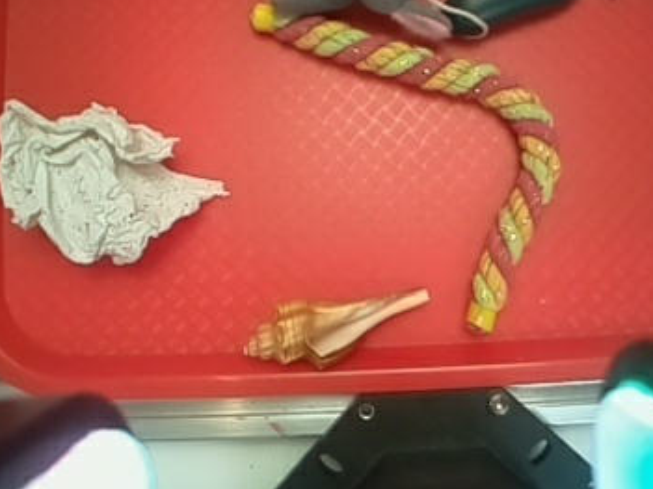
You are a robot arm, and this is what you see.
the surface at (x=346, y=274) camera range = 300 millimeters
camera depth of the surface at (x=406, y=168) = 300 millimeters
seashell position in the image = (x=333, y=326)
